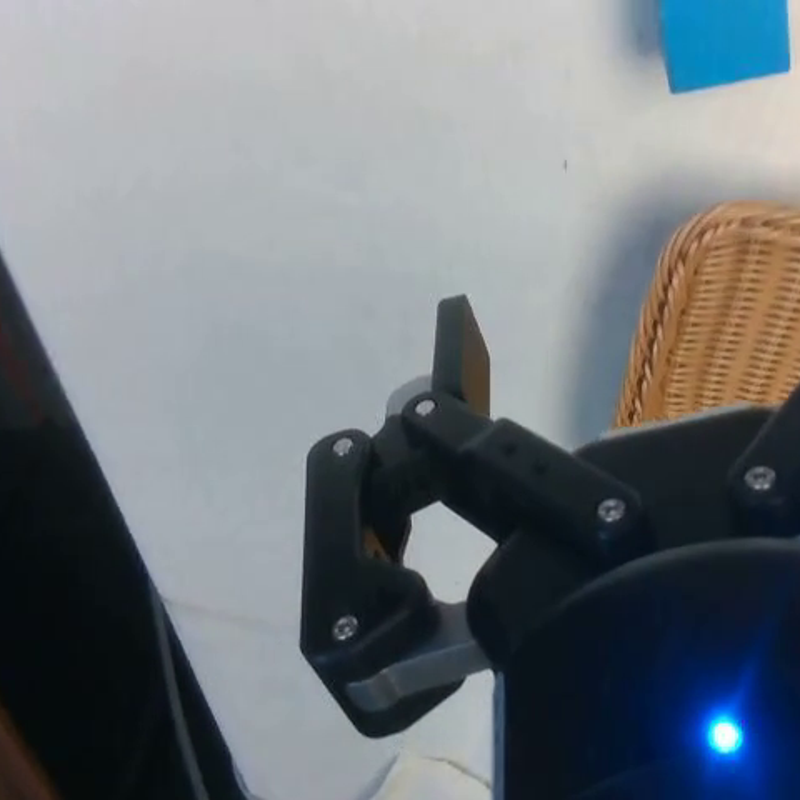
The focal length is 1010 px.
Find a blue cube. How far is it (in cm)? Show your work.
Location: (722, 40)
Edges: (662, 47), (790, 38)
Span in the image = √((790 - 662)² + (47 - 38)²) = 128 px
Actual span ≈ 4.9 cm
Depth = focal length × actual span / span in the image = 1010 × 4.9 / 128 = 38.7 cm
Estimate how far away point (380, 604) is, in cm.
15.2
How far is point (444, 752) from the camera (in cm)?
81.6
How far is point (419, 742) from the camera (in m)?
0.808
